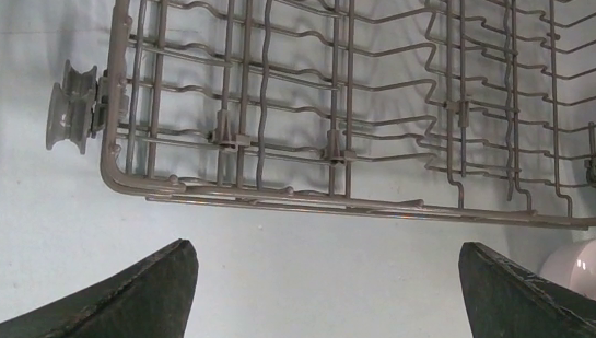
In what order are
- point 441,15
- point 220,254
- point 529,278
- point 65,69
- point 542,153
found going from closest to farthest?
point 529,278 < point 65,69 < point 220,254 < point 441,15 < point 542,153

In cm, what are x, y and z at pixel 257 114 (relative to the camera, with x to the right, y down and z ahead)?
(-2.8, -3.8, 34.0)

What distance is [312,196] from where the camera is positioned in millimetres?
350

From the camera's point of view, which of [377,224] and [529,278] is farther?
[377,224]

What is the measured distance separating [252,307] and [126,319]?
23.3cm

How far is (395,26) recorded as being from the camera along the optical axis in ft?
1.320

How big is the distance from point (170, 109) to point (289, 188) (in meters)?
0.097

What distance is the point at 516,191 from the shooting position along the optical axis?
1.467 ft

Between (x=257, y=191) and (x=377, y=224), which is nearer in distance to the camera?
(x=257, y=191)

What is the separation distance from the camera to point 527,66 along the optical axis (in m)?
0.463

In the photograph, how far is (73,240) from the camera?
28.4 cm

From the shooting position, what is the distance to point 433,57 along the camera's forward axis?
16.37 inches

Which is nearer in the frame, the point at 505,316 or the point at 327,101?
the point at 505,316

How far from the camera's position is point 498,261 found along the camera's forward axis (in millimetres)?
112

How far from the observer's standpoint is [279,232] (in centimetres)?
33.9

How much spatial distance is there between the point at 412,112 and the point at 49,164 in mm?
275

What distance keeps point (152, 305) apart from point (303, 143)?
0.815ft

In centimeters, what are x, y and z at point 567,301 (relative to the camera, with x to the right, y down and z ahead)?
(5.3, 2.6, 8.8)

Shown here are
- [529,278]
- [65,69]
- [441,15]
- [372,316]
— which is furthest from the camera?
[441,15]

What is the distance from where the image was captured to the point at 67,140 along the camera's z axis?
289 mm

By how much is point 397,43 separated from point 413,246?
0.570 ft

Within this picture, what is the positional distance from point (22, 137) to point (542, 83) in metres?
0.460

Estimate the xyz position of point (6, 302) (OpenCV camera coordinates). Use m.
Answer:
(-0.161, 0.074, 0.265)
